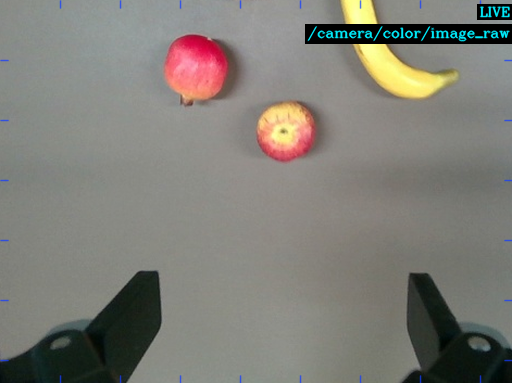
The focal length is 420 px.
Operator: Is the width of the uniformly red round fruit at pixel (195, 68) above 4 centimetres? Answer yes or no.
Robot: yes
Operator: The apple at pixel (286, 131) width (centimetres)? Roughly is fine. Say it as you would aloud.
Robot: seven centimetres
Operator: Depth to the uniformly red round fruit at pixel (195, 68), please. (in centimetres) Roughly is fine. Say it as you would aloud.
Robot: forty-nine centimetres
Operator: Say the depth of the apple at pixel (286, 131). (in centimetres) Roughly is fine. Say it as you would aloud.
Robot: fifty centimetres
